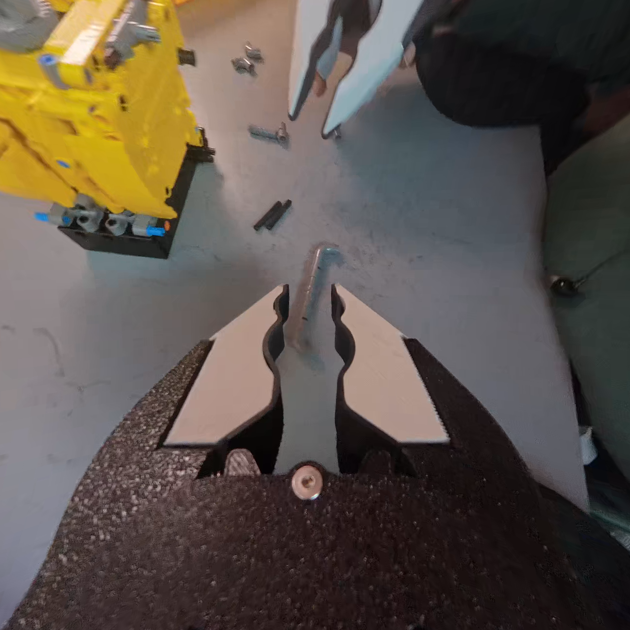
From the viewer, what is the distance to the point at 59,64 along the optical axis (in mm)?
96

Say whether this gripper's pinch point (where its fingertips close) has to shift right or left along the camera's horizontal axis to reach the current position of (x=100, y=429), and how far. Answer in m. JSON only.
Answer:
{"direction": "left", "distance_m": 0.123}

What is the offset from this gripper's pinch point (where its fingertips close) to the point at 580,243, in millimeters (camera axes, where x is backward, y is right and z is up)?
(-44, 198, 39)

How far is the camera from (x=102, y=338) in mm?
168

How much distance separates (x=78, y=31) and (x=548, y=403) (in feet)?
1.025

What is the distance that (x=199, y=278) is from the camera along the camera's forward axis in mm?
187

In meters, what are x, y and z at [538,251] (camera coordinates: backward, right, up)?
(-0.221, 0.187, 0.053)

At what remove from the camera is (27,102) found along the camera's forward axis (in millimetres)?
100

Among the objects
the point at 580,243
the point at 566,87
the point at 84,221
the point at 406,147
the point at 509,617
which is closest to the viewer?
the point at 509,617

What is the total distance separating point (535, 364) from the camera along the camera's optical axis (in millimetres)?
188

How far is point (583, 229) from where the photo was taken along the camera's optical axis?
0.199 m

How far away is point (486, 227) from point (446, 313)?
0.093m

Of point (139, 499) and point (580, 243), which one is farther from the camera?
point (580, 243)

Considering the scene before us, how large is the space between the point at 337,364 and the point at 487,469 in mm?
120

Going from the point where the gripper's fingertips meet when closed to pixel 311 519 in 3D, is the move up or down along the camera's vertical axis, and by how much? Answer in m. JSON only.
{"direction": "down", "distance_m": 0.051}

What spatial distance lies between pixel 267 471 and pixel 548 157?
382mm

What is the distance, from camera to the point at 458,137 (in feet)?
0.845

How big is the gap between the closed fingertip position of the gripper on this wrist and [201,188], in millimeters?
138

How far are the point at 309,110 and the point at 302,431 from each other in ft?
0.920

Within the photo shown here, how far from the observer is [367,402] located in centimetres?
7.3

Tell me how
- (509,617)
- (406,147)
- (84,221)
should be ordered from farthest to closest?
(406,147) → (84,221) → (509,617)

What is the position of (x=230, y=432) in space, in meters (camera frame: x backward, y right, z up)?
(-0.065, -0.021, -0.029)

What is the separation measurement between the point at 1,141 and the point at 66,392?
12.9 centimetres

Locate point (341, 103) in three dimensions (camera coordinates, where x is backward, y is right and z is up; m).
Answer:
(-0.172, 0.017, 0.138)

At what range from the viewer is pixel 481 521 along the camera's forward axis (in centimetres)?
4.7

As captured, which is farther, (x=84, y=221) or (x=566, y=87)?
(x=566, y=87)

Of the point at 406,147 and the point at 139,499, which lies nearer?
the point at 139,499
